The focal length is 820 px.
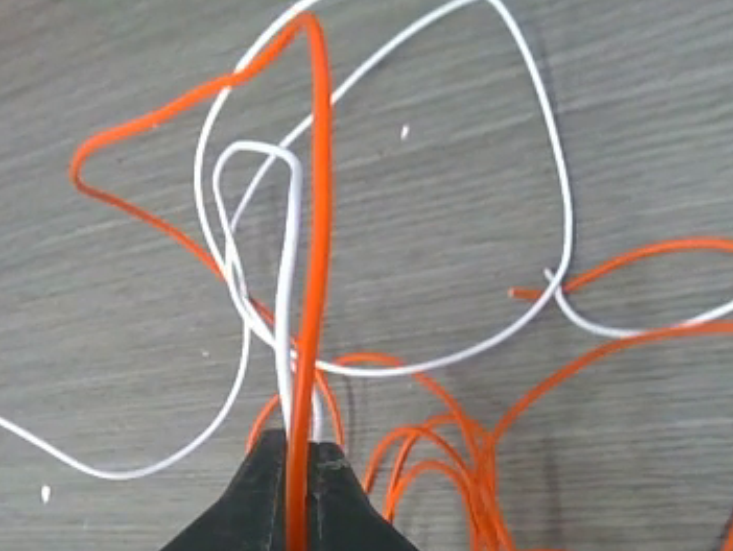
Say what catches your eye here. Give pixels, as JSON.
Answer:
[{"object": "orange cable", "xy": [316, 174]}]

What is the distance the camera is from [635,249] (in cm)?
20.5

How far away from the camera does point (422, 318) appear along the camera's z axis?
0.750ft

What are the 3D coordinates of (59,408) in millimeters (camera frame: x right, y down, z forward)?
(-108, 47, 278)

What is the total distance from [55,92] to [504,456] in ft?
0.694

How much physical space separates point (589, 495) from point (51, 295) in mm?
196

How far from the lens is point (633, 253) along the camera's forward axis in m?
0.203

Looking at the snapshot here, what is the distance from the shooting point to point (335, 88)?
25.4 centimetres

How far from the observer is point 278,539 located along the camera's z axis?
9.0 centimetres

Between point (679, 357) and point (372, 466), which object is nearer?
point (679, 357)

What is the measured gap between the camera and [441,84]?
0.785 feet

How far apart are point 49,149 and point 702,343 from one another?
0.231m

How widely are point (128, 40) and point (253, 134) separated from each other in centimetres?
6.9

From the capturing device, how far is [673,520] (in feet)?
0.632

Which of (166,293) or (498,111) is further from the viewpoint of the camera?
(166,293)

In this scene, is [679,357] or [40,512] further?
[40,512]

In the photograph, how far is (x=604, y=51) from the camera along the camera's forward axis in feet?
0.727

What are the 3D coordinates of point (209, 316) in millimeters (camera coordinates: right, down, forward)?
(-50, 13, 258)
